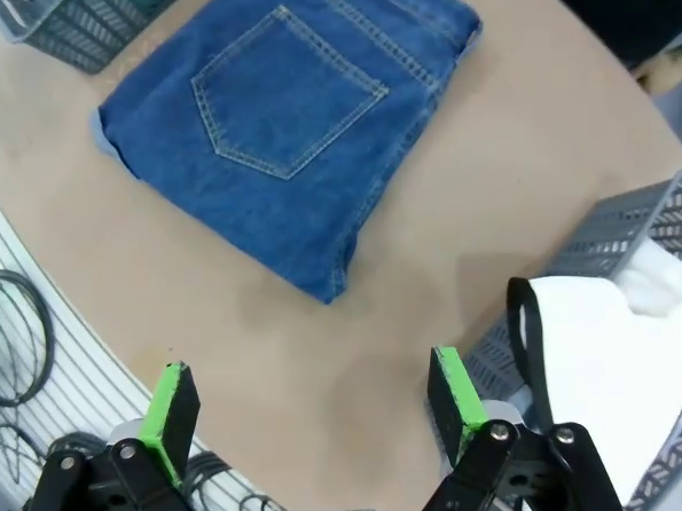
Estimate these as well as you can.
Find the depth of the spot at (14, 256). 50.1 centimetres
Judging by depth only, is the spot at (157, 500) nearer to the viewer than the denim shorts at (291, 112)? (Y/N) Y
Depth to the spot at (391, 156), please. 33.3 centimetres
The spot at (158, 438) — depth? 9.5 centimetres
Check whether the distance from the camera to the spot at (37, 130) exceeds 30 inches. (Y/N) N
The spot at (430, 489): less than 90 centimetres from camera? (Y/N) Y
